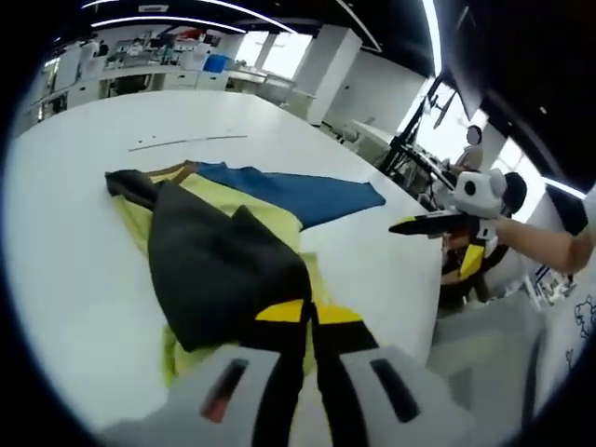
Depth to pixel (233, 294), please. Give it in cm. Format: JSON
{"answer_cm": 12.6}
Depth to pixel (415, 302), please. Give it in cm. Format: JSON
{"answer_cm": 26.2}
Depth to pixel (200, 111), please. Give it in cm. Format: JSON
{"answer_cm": 49.2}
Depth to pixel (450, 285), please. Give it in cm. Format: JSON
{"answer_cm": 71.3}
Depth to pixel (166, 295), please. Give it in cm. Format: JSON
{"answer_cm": 10.7}
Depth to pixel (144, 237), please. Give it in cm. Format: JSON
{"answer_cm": 15.5}
